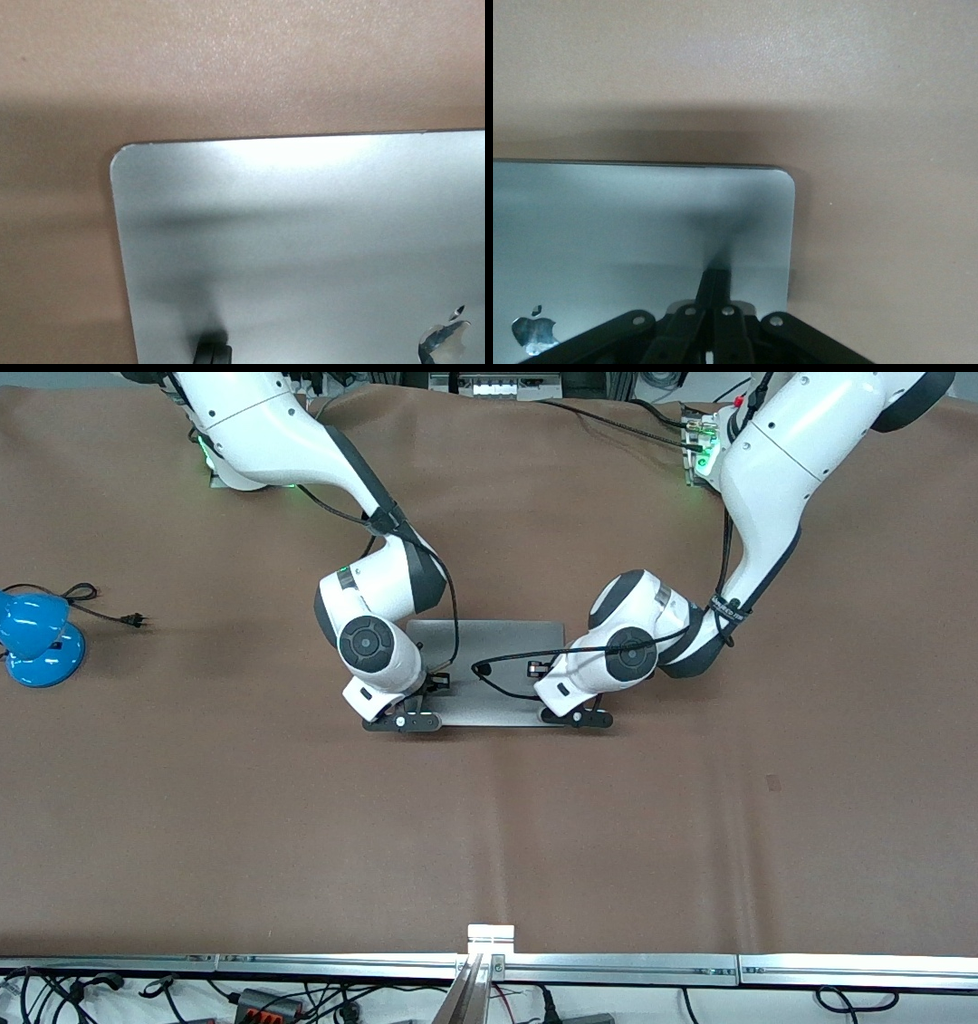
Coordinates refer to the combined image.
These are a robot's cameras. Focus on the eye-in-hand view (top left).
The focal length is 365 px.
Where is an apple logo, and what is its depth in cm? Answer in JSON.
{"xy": [445, 342], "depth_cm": 20.2}
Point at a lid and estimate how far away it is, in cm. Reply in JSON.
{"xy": [328, 244], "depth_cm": 16.0}
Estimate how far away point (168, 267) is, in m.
0.146
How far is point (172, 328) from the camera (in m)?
0.157
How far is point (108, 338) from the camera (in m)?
0.156
